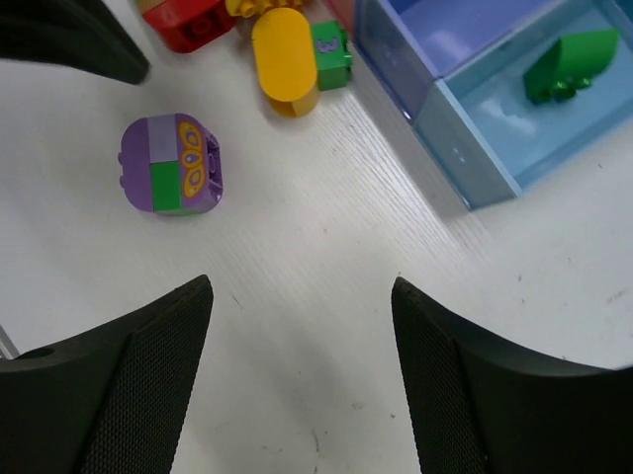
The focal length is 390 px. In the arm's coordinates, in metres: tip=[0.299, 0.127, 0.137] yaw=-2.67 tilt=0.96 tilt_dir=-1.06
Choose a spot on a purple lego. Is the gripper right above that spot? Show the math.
Purple lego: at (170, 155)
Going straight down, the gripper lands at: (318, 278)
Offset right in the image ≈ -0.096 m
Offset up in the image ≈ 0.080 m
Image right, in the arm's axes = (cos(yaw), sin(yaw)) = (cos(-2.67), sin(-2.67)) = (-0.891, -0.454)
Image up, in the arm's axes = (-sin(yaw), cos(yaw)) = (0.454, -0.891)
Move = offset right × image right + offset up × image up = -0.096 × (-0.891, -0.454) + 0.080 × (0.454, -0.891) = (0.122, -0.028) m
New position = tip + move = (0.299, 0.127) + (0.122, -0.028) = (0.421, 0.099) m
Distance to move = √(0.122² + (-0.028)²) = 0.125 m
Lined up (within 0.02 m)? 0.125 ≥ 0.02, so no
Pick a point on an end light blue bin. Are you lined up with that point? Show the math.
End light blue bin: at (453, 118)
Going straight down, the gripper lands at: (318, 278)
Offset right in the image ≈ 0.076 m
Offset up in the image ≈ 0.087 m
Image right, in the arm's axes = (cos(yaw), sin(yaw)) = (cos(-2.67), sin(-2.67)) = (-0.891, -0.454)
Image up, in the arm's axes = (-sin(yaw), cos(yaw)) = (0.454, -0.891)
Move = offset right × image right + offset up × image up = 0.076 × (-0.891, -0.454) + 0.087 × (0.454, -0.891) = (-0.028, -0.112) m
New position = tip + move = (0.299, 0.127) + (-0.028, -0.112) = (0.271, 0.015) m
Distance to move = √((-0.028)² + (-0.112)²) = 0.115 m
Lined up (within 0.02 m)? 0.115 ≥ 0.02, so no
